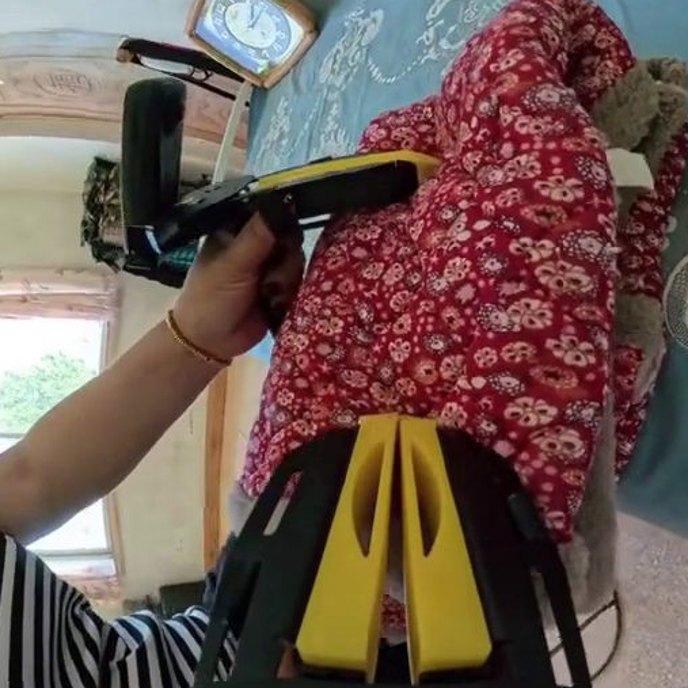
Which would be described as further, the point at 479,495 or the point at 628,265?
the point at 628,265

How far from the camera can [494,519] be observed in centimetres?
7.3

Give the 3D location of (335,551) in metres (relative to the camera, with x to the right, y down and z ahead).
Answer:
(-0.003, 0.042, 0.070)

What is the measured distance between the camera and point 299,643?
52 mm

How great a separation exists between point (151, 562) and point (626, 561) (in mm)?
3485

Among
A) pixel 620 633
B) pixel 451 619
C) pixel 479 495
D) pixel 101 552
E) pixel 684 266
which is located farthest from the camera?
pixel 101 552

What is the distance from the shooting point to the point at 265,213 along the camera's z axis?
0.20m

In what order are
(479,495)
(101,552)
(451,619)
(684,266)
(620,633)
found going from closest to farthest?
(451,619) → (479,495) → (684,266) → (620,633) → (101,552)

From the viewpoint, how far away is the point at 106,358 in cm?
253.4

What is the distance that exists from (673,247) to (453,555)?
0.20 m

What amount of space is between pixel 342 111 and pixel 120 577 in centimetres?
360.8

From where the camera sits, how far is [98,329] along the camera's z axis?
2.53 metres

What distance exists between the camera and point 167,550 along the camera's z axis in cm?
280.5

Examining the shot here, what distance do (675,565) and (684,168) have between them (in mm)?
596

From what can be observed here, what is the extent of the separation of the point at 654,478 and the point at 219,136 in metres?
2.08

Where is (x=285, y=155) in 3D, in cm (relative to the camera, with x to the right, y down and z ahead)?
(-12.6, -39.1, 75.9)

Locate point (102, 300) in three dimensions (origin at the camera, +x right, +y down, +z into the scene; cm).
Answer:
(-164.3, -36.3, 238.8)

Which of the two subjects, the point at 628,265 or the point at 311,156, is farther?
the point at 311,156

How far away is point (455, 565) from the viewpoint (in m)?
0.06

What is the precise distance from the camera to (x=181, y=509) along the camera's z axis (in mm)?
2850

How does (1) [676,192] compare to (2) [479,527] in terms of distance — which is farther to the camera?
(1) [676,192]

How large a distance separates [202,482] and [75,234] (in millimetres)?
2111

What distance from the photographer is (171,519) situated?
2816mm
